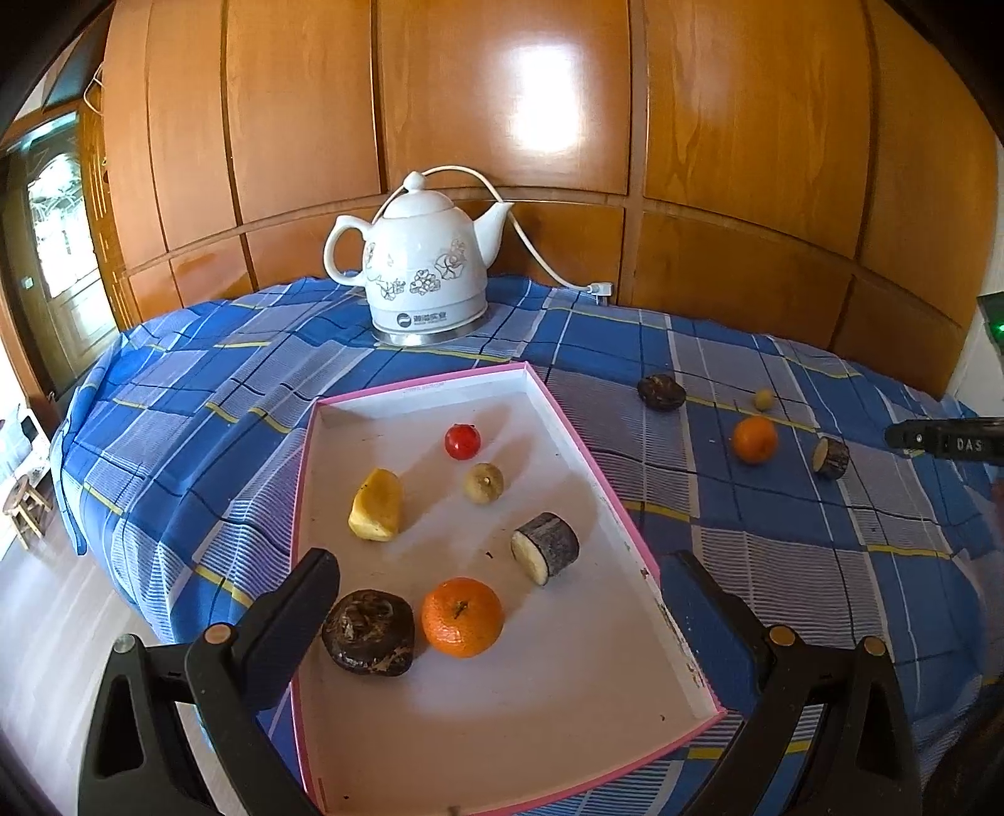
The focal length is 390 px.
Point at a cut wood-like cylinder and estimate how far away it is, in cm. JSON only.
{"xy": [545, 545], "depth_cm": 18.8}
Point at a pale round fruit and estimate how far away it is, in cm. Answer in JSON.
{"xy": [482, 483], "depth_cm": 23.3}
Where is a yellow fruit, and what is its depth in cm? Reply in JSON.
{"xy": [374, 520], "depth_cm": 20.4}
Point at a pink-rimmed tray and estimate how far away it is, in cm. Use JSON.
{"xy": [590, 684], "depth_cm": 15.9}
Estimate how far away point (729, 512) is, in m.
0.240
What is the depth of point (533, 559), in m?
0.192
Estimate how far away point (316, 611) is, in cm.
8.4
